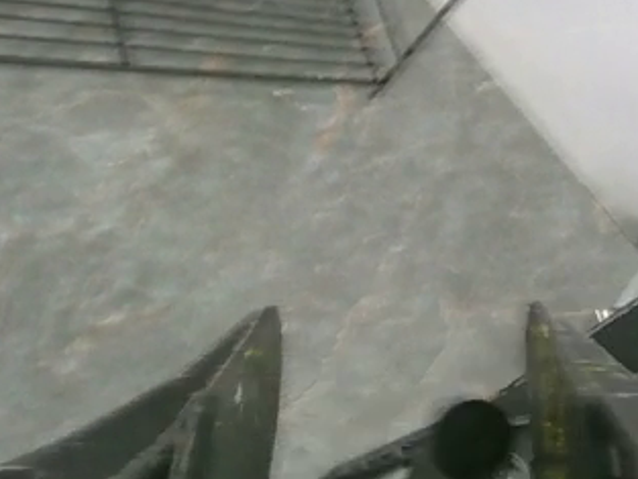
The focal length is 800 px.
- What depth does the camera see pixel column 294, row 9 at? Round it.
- I'd say 68 cm.
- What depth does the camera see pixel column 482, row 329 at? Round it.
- Its depth is about 62 cm.
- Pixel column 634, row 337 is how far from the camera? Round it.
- Around 16 cm.
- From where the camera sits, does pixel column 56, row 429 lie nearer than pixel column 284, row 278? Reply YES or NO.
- YES.
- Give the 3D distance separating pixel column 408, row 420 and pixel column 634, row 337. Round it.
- roughly 41 cm
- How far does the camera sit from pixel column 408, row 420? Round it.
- Depth: 56 cm.
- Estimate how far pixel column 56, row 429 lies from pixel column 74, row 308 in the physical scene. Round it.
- Around 7 cm, point to point.
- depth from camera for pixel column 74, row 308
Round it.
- 49 cm from the camera.
